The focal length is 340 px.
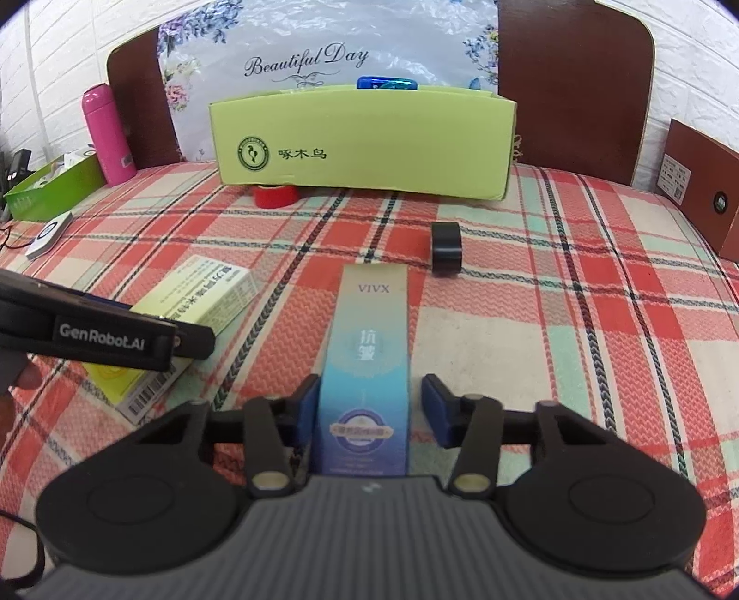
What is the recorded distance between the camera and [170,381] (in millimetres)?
163

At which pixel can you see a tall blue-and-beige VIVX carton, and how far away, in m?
(370, 365), 0.135 m

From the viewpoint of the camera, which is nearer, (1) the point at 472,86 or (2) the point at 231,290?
(2) the point at 231,290

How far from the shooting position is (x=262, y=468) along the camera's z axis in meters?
0.061

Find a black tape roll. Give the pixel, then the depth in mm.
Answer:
(446, 248), 210 mm

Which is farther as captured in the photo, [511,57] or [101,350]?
[511,57]

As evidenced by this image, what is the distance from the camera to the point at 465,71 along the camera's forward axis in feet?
1.074

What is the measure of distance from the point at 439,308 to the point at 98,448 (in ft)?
0.724

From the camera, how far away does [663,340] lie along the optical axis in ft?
0.561

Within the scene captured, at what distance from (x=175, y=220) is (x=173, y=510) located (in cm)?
33.8

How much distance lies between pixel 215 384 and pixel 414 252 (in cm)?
16.0

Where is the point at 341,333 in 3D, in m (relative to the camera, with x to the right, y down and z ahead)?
(-0.012, 0.015, 0.147)

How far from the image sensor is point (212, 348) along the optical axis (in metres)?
0.168

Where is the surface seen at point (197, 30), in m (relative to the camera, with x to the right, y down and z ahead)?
(-0.246, -0.382, 0.329)

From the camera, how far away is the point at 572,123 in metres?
0.329

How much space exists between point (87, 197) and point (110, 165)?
0.234ft

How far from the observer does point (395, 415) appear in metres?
0.119

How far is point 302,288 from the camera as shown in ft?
0.727

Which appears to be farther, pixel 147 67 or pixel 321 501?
pixel 147 67
